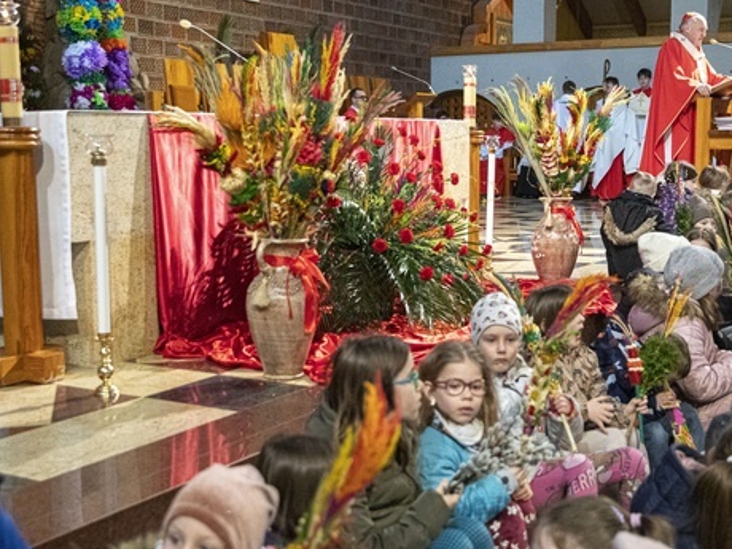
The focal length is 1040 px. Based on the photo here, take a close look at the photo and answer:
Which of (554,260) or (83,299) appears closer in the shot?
(83,299)

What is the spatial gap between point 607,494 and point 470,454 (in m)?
0.71

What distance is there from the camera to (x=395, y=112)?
920 centimetres

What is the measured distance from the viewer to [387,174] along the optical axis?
4.37 metres

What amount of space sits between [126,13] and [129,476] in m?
7.30

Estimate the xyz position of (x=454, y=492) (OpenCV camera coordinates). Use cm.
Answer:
(19, 47, 222)

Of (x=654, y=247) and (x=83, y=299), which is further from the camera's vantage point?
(x=654, y=247)

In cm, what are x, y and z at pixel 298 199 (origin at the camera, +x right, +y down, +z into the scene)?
(-23, -26, 360)

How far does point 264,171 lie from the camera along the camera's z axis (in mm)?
3571

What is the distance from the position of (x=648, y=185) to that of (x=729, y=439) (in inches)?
133

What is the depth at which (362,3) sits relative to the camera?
40.1 feet

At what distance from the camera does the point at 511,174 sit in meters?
14.4

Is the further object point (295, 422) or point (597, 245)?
point (597, 245)

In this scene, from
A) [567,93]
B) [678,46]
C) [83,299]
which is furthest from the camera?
[567,93]

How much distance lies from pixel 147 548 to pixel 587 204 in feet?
37.6

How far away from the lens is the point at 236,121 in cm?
358

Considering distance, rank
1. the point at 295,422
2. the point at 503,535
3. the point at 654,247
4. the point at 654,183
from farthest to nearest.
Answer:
the point at 654,183 > the point at 654,247 > the point at 295,422 > the point at 503,535

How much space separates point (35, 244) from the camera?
138 inches

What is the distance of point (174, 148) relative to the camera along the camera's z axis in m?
4.01

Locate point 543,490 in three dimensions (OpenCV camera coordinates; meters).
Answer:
(0.46, 0.56, 2.69)

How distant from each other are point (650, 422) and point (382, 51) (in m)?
10.0

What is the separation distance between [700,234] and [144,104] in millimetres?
4990

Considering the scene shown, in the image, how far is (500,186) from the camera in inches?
547
